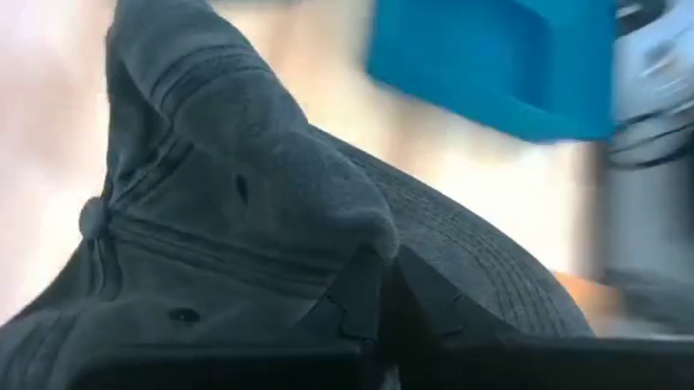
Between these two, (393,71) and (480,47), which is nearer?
(393,71)

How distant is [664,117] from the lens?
6.205 ft

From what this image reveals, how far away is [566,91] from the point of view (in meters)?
0.430

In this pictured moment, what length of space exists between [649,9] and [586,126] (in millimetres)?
275

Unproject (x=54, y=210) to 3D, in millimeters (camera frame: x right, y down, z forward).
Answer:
(-193, 10, 251)

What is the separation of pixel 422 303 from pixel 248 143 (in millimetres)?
77

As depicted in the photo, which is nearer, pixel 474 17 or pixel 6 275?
pixel 6 275

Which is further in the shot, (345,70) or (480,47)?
(480,47)

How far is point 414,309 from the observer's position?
73 millimetres

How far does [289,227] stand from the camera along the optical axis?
11.5 centimetres

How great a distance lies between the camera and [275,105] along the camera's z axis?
12.8 cm

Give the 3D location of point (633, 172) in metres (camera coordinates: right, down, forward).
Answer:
(1.377, -0.109, 1.861)

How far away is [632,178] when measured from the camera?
185.7cm

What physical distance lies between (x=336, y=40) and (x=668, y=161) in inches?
89.65

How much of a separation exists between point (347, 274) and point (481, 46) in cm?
41.2

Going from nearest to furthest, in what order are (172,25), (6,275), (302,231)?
(302,231) → (172,25) → (6,275)

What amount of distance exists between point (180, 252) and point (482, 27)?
1.376ft

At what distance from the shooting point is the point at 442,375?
59mm

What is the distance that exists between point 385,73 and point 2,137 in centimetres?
28.2

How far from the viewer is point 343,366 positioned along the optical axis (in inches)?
1.36

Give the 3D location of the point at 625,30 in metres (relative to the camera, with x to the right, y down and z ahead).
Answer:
(0.406, -0.239, 0.565)

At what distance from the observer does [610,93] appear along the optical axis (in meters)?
0.384

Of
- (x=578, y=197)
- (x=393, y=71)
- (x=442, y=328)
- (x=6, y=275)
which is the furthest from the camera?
(x=578, y=197)
